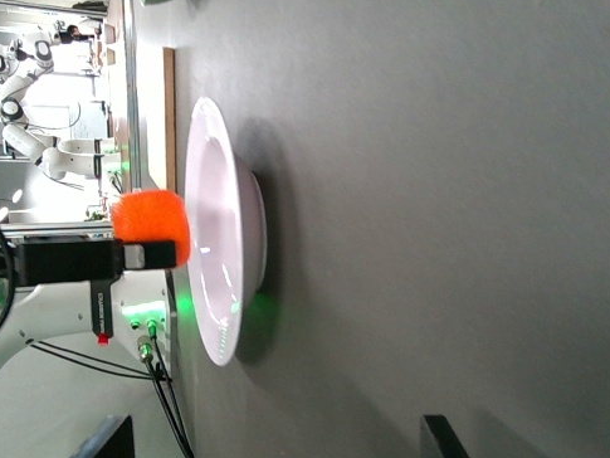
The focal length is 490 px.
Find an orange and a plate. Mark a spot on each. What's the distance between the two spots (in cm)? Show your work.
Orange: at (151, 227), depth ≈ 36.3 cm
Plate: at (223, 245), depth ≈ 43.6 cm
Difference in the image plane ≈ 4.4 cm
Depth difference = 43.6 - 36.3 = 7.3 cm
Distance = sqrt(difference in the image plane^2 + depth difference^2) = sqrt(4.4^2 + 7.3^2) = 8.5 cm
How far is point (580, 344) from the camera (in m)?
0.13
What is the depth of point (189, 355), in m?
0.76
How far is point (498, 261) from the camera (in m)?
0.15
